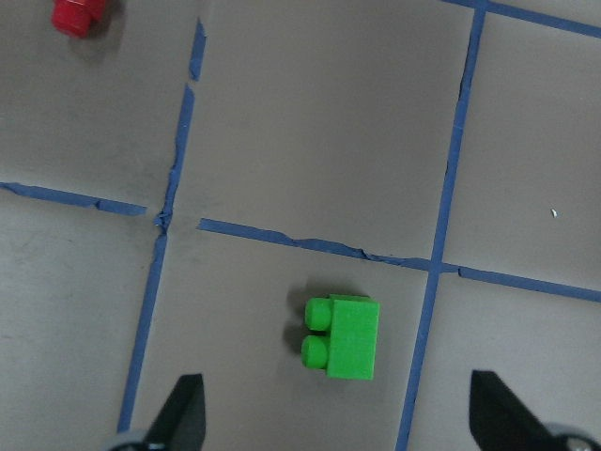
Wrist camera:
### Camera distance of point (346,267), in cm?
38.3 cm.

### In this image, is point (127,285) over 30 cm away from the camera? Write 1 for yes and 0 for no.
1

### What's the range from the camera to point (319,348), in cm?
35.2 cm.

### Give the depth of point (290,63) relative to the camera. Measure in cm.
37.9 cm.

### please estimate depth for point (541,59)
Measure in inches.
15.5 in.

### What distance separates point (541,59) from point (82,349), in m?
0.477 m.

